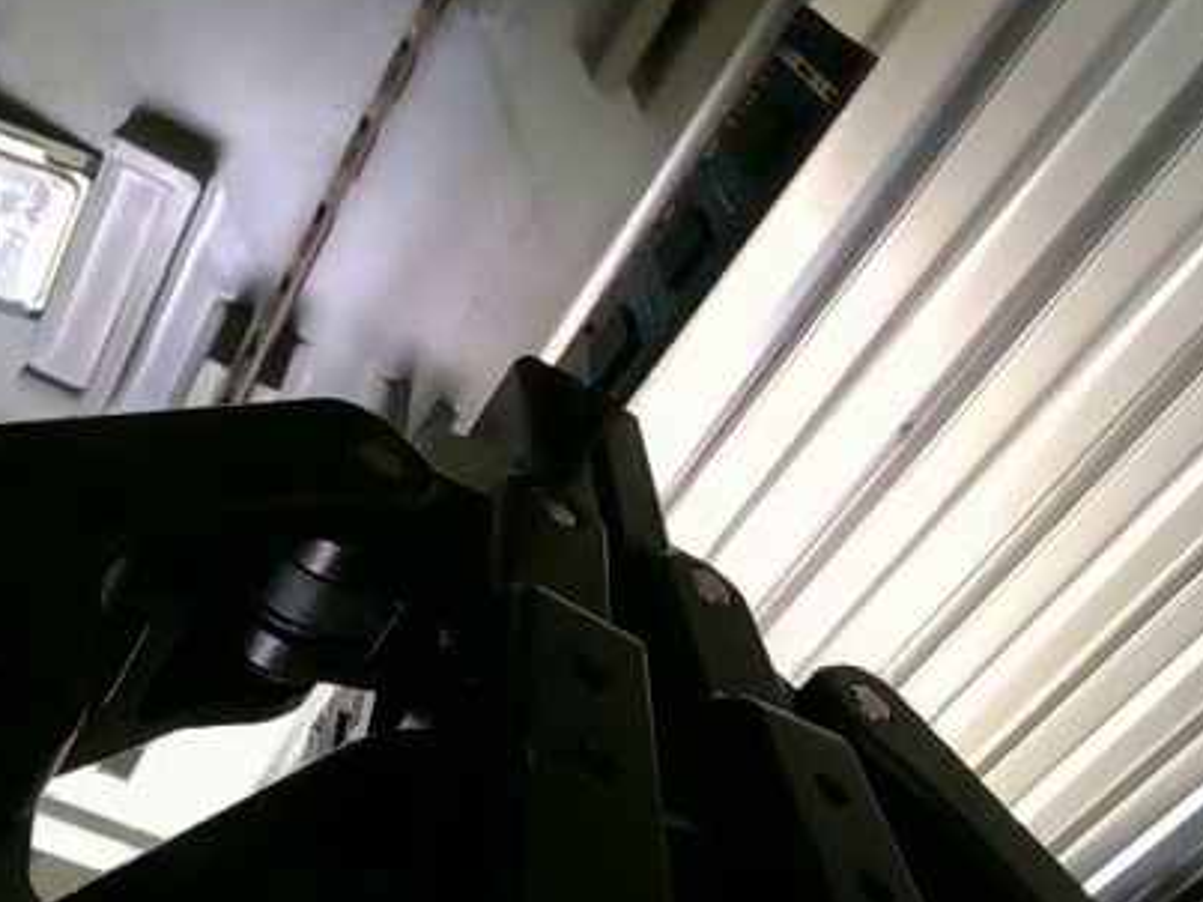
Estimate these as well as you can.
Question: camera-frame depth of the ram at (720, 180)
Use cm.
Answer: 13.9 cm

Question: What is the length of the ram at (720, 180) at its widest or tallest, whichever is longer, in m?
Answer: 0.051 m

